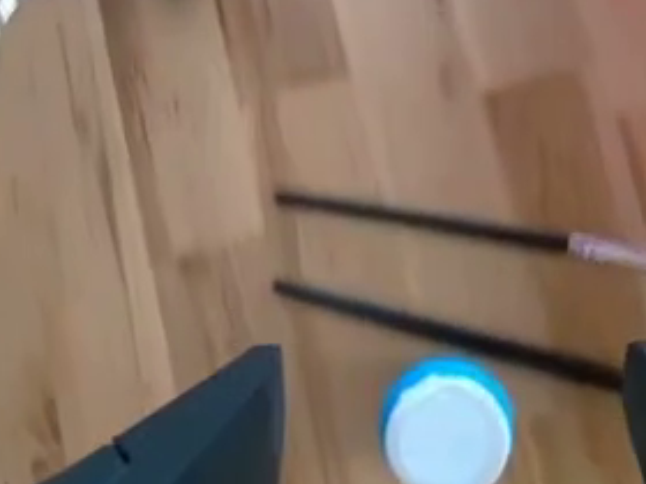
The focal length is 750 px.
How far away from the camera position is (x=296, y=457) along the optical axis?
26.1 centimetres

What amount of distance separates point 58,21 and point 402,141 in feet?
0.47

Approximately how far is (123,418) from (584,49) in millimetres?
214

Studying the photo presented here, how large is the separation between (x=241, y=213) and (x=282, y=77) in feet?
0.18

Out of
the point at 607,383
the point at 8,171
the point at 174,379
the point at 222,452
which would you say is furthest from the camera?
the point at 8,171

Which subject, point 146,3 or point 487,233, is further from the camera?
point 146,3

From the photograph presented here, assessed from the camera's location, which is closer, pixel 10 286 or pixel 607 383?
pixel 607 383

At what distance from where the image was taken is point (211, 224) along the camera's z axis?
279mm

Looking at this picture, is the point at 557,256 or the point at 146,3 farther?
the point at 146,3

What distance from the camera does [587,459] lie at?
0.807ft

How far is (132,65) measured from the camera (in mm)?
294

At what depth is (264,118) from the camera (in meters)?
0.28

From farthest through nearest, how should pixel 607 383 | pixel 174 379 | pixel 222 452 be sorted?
pixel 174 379 > pixel 607 383 > pixel 222 452

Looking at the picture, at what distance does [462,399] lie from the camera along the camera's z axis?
162 millimetres

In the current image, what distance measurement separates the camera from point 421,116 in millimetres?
273

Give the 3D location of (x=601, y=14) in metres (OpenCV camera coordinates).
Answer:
(0.104, -0.085, 0.269)

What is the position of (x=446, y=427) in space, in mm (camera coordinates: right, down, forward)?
(27, 40, 161)

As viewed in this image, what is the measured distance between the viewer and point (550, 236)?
258 millimetres

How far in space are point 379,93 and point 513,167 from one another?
5.6 cm

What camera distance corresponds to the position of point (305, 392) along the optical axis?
0.26 meters

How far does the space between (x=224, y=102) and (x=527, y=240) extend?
0.12m

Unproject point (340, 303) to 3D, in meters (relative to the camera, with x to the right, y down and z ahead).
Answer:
(0.007, 0.022, 0.266)

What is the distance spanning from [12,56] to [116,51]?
41mm
